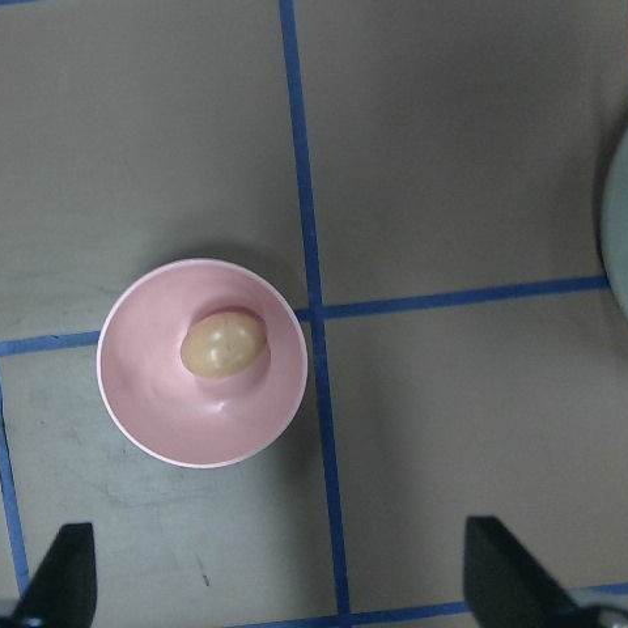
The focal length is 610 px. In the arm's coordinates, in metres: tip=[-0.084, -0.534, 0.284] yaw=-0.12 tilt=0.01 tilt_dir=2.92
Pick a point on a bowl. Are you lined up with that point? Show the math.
Bowl: pixel (195, 421)
Where the gripper would land: (248, 361)
Error right in the image ~ -0.037 m
Error up in the image ~ -0.046 m
Image right, in the arm's axes = (cos(yaw), sin(yaw)) = (cos(-0.12), sin(-0.12)) = (0.993, -0.120)
Image up, in the arm's axes = (-sin(yaw), cos(yaw)) = (0.120, 0.993)
Move = error right * image right + error up * image up = -0.037 * (0.993, -0.120) + (-0.046) * (0.120, 0.993) = (-0.042, -0.041) m
Goal = tip + move = (-0.084, -0.534) + (-0.042, -0.041) = (-0.126, -0.575) m
Distance to move = sqrt((-0.042)**2 + (-0.041)**2) = 0.059 m
Lined up (within 0.02 m)? 0.059 >= 0.02, so no
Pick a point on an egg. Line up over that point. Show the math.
Egg: pixel (221, 343)
Where the gripper would land: (248, 361)
Error right in the image ~ -0.018 m
Error up in the image ~ 0.013 m
Image right, in the arm's axes = (cos(yaw), sin(yaw)) = (cos(-0.12), sin(-0.12)) = (0.993, -0.120)
Image up, in the arm's axes = (-sin(yaw), cos(yaw)) = (0.120, 0.993)
Move = error right * image right + error up * image up = -0.018 * (0.993, -0.120) + 0.013 * (0.120, 0.993) = (-0.016, 0.015) m
Goal = tip + move = (-0.084, -0.534) + (-0.016, 0.015) = (-0.100, -0.519) m
Distance to move = sqrt((-0.016)**2 + 0.015**2) = 0.022 m
Already lined up (within 0.02 m)? 0.022 >= 0.02, so no
